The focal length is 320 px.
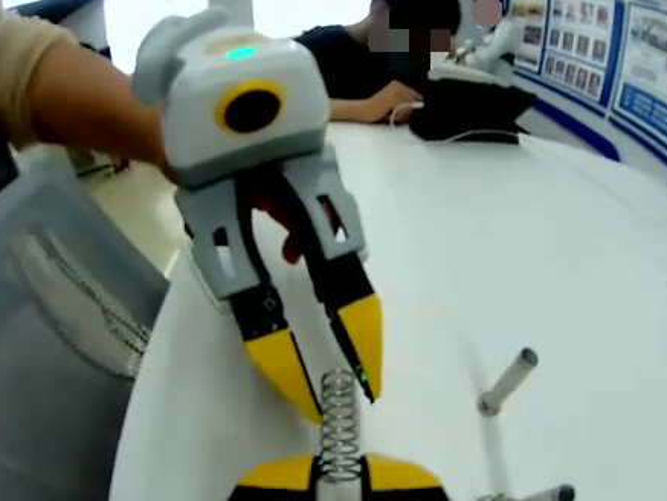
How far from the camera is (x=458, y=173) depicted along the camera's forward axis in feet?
1.363

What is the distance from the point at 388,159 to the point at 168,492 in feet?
1.469

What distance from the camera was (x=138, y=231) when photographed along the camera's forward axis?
5.982ft

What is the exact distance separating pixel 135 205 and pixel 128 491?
2.460 m

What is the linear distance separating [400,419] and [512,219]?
0.272m

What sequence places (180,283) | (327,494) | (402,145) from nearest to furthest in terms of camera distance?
(327,494), (180,283), (402,145)

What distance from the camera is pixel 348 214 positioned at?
15.6 cm

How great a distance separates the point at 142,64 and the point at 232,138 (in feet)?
0.182

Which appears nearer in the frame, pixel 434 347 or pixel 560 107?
pixel 434 347

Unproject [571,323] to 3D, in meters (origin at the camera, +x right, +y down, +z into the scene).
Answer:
(0.203, 0.053, 0.213)

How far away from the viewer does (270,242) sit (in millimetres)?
297

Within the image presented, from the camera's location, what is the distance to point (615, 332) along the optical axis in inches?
7.95

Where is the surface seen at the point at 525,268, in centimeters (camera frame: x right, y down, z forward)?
(18.1, 1.0, 26.6)

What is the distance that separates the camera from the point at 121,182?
2.508 metres

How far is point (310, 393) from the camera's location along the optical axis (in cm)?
12.9

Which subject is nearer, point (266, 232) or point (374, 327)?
point (374, 327)

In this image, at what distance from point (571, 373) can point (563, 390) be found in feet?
0.061

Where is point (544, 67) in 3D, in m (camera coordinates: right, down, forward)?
(2.166, -2.069, 2.472)

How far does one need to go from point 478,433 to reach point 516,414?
3.1cm

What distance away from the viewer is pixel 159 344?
0.209 meters

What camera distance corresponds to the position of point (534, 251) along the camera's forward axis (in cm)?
28.6

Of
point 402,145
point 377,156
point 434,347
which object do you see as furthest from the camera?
point 402,145

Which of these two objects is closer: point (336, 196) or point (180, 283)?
point (336, 196)
